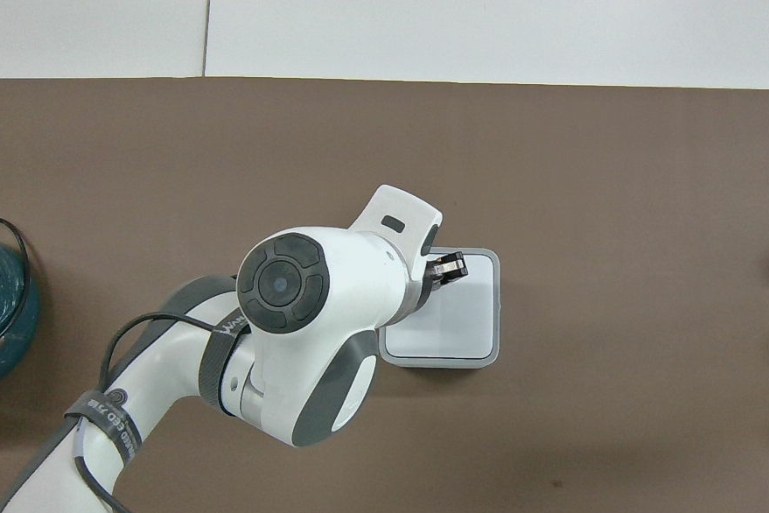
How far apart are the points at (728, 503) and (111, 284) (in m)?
0.947
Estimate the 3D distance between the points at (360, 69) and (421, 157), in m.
0.171
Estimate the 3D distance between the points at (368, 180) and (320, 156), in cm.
8.8
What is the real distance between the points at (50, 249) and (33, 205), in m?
0.072
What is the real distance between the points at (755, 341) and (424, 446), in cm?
51.0
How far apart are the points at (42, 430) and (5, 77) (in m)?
0.552
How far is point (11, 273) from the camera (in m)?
0.835
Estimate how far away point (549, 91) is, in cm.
93.1
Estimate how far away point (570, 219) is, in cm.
89.9
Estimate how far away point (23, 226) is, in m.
0.892
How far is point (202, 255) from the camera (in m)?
0.887
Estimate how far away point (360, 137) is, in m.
0.923
